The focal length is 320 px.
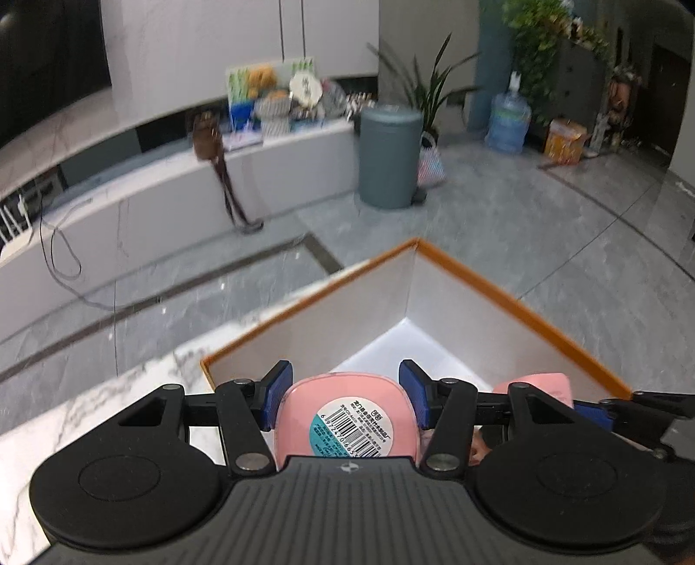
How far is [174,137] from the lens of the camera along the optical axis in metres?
1.110

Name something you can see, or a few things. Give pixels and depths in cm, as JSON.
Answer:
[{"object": "pink container", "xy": [348, 417], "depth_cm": 11.6}, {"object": "white low cabinet", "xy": [173, 195], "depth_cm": 98.4}, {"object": "grey bin", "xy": [389, 156], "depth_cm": 113.0}, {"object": "white marble table", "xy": [108, 404], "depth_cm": 27.0}]

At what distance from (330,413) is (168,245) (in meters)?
1.204

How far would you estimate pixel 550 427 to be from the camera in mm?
62

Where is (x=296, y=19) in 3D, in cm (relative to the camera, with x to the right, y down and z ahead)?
(-22.9, -113.7, 98.2)

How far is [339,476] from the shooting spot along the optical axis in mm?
54

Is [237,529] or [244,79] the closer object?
[237,529]

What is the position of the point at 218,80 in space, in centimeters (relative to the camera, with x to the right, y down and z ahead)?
(-53.3, -84.4, 101.1)

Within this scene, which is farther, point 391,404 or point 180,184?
point 180,184

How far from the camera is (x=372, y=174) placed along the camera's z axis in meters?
1.217

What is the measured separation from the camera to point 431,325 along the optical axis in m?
0.324

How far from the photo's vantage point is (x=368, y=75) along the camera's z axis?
132.8cm

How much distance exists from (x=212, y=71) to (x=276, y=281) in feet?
2.929

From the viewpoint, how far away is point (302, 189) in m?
1.266

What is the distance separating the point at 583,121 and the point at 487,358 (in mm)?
3018

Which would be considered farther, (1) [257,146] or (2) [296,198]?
(2) [296,198]

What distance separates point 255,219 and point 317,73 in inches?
28.56

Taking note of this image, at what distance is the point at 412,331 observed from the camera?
0.343 metres
